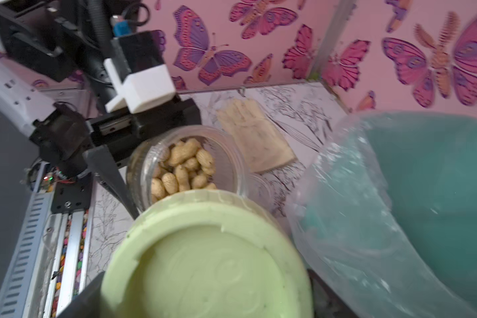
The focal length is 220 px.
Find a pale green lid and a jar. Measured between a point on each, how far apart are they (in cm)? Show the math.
Pale green lid: at (207, 288), depth ≈ 8.7 cm
Jar: at (143, 159), depth ≈ 20.3 cm
Difference across the image ≈ 7.3 cm
Depth difference = 20.3 - 8.7 = 11.6 cm
Distance = √(difference across the image² + depth difference²) = √(7.3² + 11.6²) = 13.7 cm
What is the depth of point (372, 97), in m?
0.63
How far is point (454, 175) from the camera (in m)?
0.29
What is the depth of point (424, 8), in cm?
49.1
